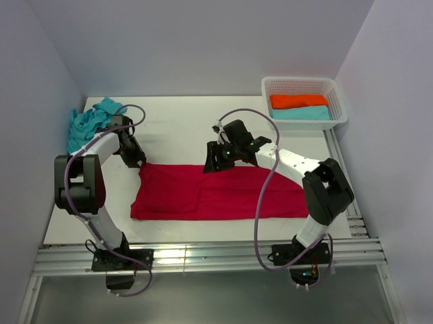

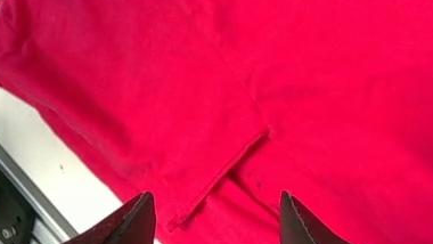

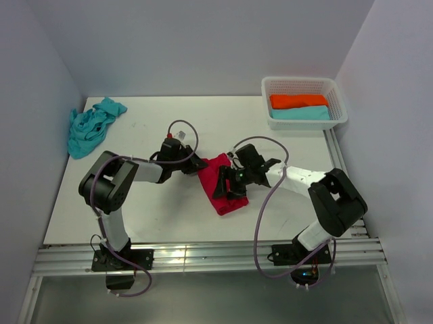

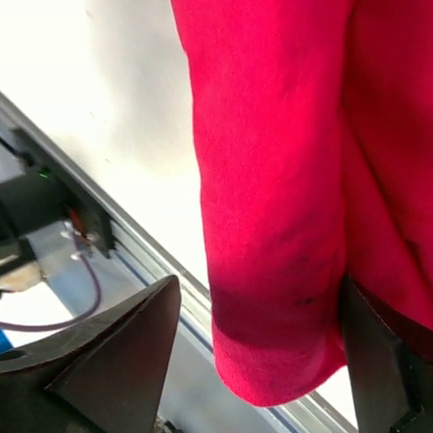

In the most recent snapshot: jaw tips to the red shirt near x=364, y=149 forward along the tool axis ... 3 centimetres
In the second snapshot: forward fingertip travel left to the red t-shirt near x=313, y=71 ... 9 centimetres
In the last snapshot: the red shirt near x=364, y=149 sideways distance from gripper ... Right: 4 centimetres
